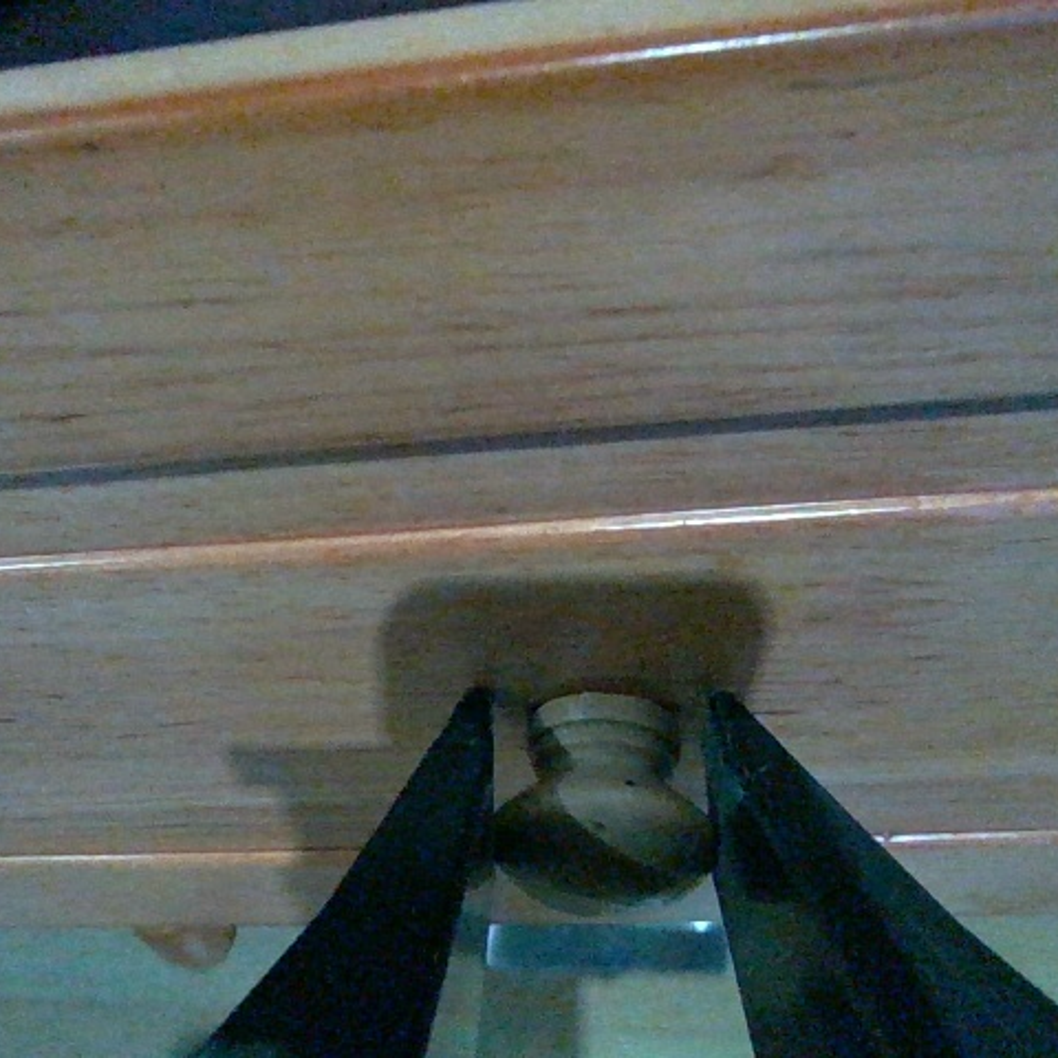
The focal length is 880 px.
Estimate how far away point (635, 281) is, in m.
0.062
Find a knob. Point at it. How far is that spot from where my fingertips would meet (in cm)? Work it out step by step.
Where the fingertips would meet: pixel (594, 727), depth ≈ 10.2 cm
Knob: pixel (598, 821), depth ≈ 8.7 cm
Forward = object depth − fingertip depth = 8.7 − 10.2 = -1.5 cm
Right of the fingertips ≈ -0.1 cm
Down from the fingertips ≈ 0.6 cm
Straight-line distance = √(forward² + right² + down²) = √((-1.5)² + (-0.1)² + 0.6²) = 1.6 cm
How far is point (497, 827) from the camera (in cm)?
8.5
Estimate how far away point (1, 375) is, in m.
0.068
